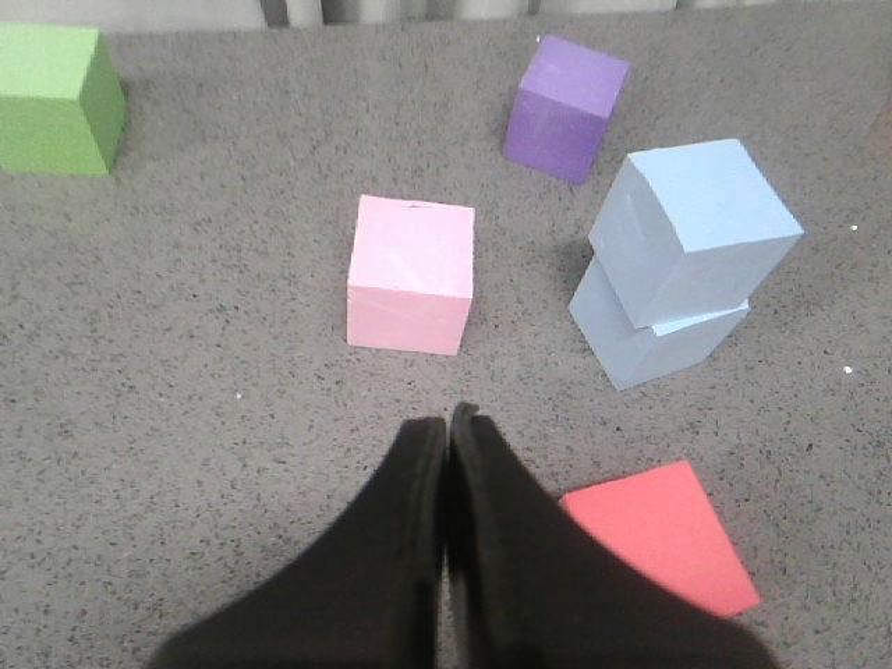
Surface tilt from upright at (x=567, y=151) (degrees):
1°
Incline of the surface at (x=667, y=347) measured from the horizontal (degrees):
89°
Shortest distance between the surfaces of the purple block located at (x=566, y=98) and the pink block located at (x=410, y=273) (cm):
11 cm
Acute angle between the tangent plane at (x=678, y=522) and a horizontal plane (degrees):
0°
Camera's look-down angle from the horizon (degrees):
58°
